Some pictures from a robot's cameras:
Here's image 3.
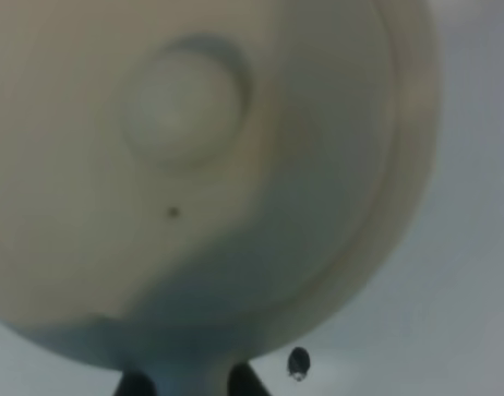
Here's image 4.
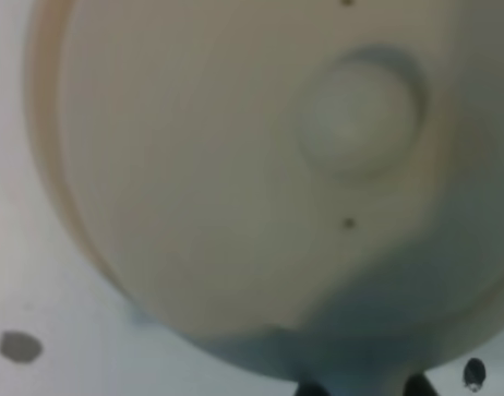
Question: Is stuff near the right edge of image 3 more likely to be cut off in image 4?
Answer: yes

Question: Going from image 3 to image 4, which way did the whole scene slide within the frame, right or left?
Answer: right

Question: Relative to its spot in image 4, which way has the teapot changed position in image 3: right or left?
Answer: left

